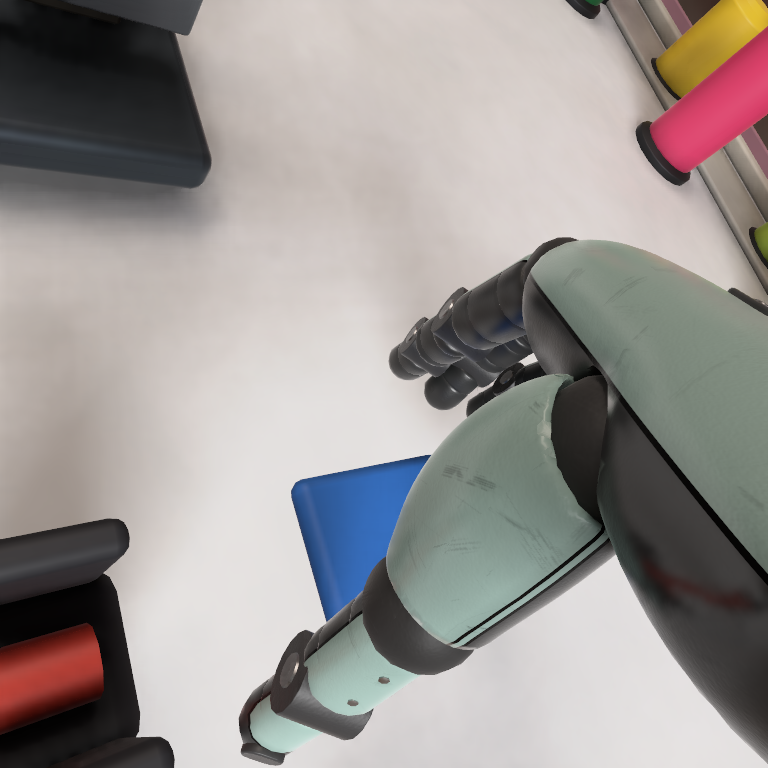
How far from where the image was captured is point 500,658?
1.298ft

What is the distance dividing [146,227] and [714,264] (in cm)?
77.9

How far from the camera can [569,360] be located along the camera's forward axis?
0.326 ft

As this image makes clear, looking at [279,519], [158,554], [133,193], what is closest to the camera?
[158,554]

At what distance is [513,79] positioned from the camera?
0.766 m

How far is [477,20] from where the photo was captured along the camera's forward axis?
30.72 inches

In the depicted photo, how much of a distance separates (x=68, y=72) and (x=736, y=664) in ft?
1.320

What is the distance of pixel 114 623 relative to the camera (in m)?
0.207

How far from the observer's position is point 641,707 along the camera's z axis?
0.445 meters

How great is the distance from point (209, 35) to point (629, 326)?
509mm

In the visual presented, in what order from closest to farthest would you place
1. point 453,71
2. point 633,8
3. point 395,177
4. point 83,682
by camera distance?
1. point 83,682
2. point 395,177
3. point 453,71
4. point 633,8

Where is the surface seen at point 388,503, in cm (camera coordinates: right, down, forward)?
(0.1, 3.5, 18.6)

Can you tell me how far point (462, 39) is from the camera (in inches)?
28.93

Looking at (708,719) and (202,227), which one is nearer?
(202,227)

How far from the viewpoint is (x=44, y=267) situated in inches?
13.32

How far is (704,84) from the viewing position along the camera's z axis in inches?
33.39

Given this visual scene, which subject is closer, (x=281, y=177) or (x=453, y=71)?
(x=281, y=177)

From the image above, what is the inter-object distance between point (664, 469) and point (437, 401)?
5.95 inches

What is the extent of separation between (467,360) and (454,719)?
0.817 ft

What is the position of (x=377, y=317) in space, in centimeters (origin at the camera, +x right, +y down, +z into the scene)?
(-0.5, -4.9, 46.3)

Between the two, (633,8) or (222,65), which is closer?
(222,65)

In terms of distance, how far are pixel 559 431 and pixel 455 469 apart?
1.7 cm

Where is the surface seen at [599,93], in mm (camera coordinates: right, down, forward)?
(309, -416, 907)
